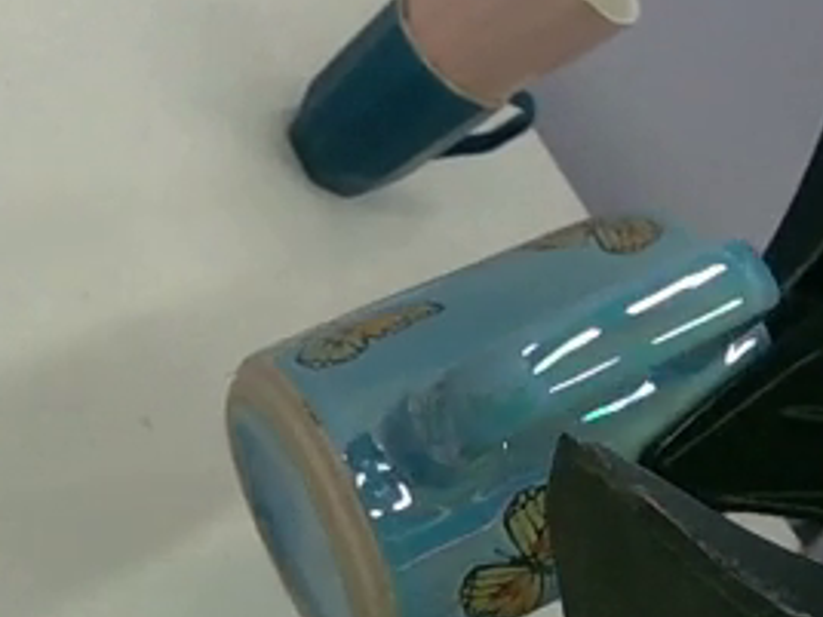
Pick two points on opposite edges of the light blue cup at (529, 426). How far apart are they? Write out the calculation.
True size ~ 12.5 cm
Endpoints: (266, 540), (760, 328)
Size in pixels = sqrt((760 - 266)**2 + (540 - 328)**2) = 538 px
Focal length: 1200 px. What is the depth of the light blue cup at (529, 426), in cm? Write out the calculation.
Distance from the camera = focal length * true size / size in pixels = 1200 * 12.5 / 538 = 27.9 cm
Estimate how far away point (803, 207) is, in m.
0.302
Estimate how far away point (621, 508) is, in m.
0.117
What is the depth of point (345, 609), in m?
0.264
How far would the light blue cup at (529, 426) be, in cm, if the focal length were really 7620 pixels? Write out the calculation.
Distance from the camera = focal length * true size / size in pixels = 7620 * 12.5 / 538 = 177.0 cm
